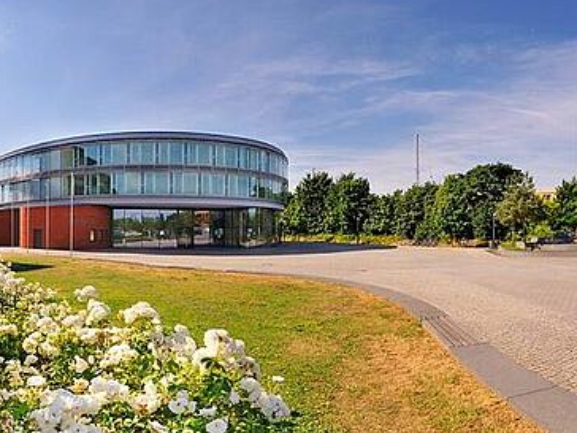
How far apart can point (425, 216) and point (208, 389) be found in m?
65.8

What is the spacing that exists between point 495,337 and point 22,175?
59.1m

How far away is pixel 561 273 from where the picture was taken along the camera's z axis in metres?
25.1

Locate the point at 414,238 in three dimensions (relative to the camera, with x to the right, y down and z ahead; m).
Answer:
(12.52, 2.28, 68.58)

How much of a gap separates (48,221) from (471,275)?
42.7 m

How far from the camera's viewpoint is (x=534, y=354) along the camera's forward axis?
9.81m

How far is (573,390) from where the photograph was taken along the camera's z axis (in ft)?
25.7

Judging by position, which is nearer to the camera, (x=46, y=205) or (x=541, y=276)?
(x=541, y=276)

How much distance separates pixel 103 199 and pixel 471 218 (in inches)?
1299

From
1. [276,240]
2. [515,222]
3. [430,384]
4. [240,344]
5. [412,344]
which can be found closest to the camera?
[240,344]

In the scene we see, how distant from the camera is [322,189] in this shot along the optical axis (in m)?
80.7

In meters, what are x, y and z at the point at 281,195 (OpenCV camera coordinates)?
(-0.82, -2.06, 67.51)

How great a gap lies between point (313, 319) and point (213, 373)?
28.5 feet

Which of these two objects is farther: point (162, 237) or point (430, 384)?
point (162, 237)

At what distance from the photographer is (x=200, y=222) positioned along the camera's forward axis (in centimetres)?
5989

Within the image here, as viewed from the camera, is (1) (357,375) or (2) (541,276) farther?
(2) (541,276)

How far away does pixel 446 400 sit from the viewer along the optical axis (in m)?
7.94

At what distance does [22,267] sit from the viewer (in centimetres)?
2773

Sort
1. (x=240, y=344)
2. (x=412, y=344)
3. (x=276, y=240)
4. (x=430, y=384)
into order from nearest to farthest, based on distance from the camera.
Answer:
1. (x=240, y=344)
2. (x=430, y=384)
3. (x=412, y=344)
4. (x=276, y=240)

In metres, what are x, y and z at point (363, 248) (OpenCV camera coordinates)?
(6.02, 2.61, 54.99)

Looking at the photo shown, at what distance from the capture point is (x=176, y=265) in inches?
1143

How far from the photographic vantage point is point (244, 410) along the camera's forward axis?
430 centimetres

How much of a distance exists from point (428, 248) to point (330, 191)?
24.8m
